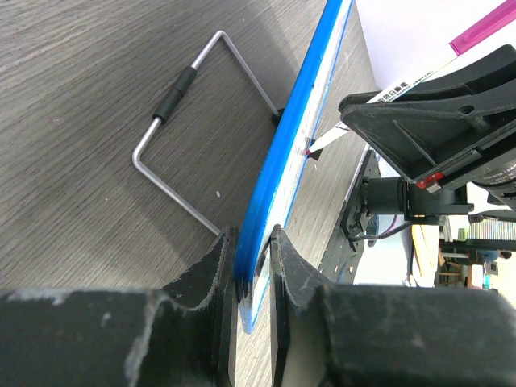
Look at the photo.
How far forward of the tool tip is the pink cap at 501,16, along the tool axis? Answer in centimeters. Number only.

10.9

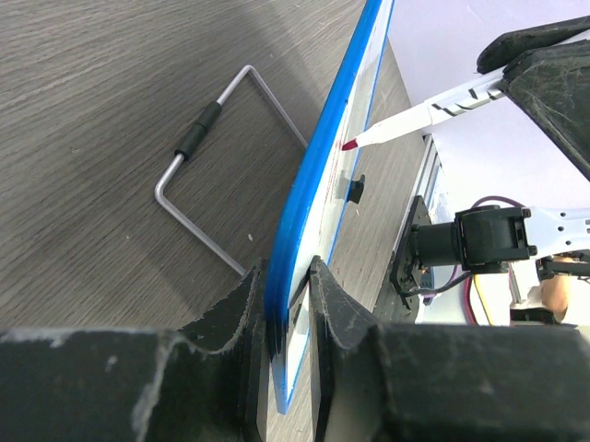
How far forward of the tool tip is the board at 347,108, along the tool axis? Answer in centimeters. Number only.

2.3

